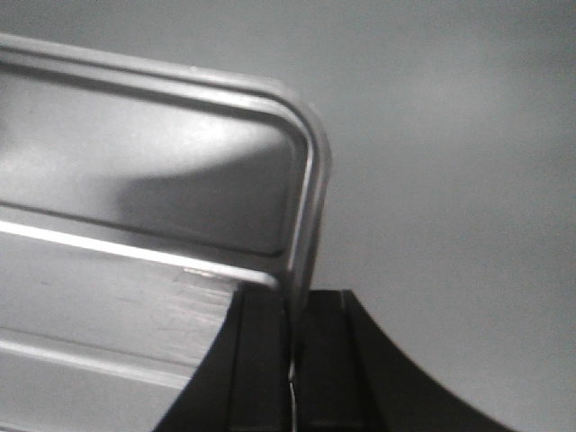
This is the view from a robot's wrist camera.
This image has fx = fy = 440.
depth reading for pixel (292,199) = 0.122 m
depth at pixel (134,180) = 0.127 m
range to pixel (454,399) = 0.069 m
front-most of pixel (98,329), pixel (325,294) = pixel (325,294)
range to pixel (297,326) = 0.102 m
